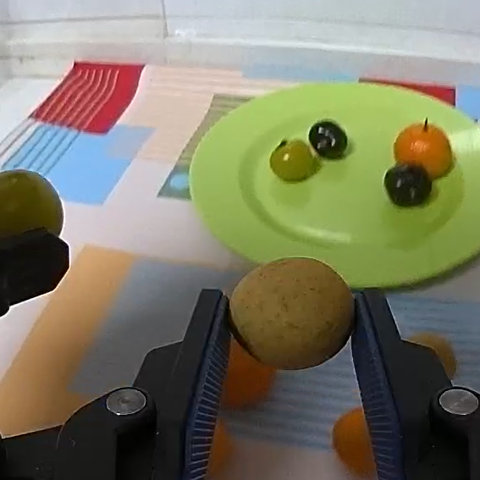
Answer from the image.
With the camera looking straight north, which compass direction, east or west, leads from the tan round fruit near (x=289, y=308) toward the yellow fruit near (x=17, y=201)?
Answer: west
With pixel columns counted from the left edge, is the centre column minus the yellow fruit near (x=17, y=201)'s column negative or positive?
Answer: positive
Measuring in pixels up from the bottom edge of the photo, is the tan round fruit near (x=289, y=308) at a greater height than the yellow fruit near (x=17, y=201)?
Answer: no
